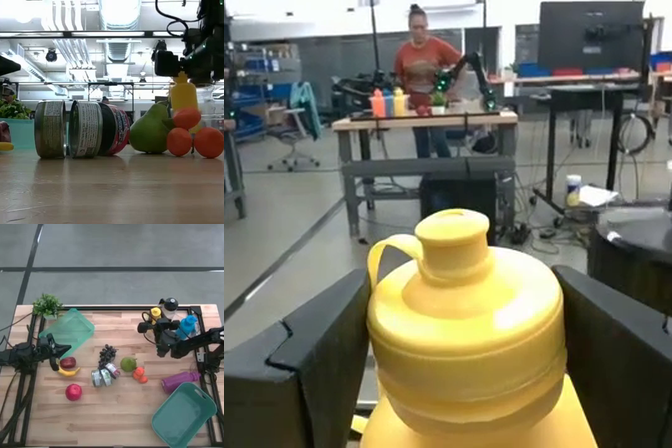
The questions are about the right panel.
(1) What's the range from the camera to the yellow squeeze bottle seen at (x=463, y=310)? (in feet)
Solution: Depth: 0.3 feet.
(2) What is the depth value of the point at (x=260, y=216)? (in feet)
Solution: 11.3 feet or so.
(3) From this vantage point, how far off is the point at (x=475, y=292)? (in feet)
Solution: Maybe 0.3 feet.
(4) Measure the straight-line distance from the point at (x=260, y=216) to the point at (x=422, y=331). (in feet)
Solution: They're about 12.2 feet apart.
